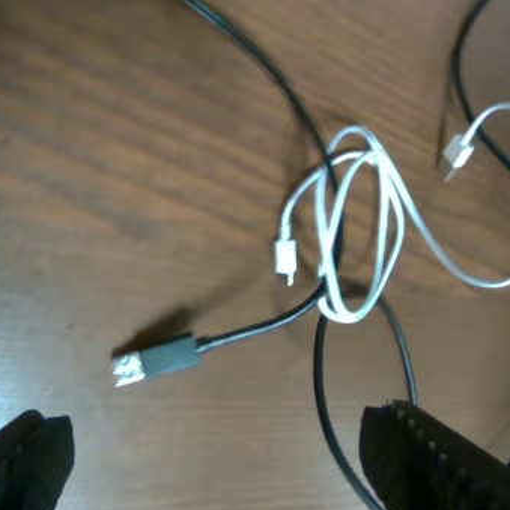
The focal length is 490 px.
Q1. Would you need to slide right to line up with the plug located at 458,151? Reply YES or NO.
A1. YES.

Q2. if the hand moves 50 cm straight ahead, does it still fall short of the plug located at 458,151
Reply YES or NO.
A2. NO.

